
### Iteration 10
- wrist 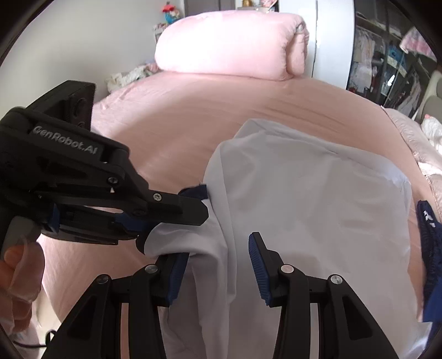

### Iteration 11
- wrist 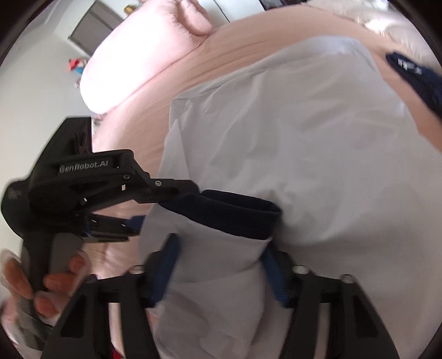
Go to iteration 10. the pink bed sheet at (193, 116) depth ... 0.392 m
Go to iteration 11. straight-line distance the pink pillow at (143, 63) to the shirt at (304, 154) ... 0.806 m
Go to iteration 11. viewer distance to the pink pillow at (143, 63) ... 0.554 m
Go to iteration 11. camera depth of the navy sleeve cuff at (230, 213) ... 0.113 m
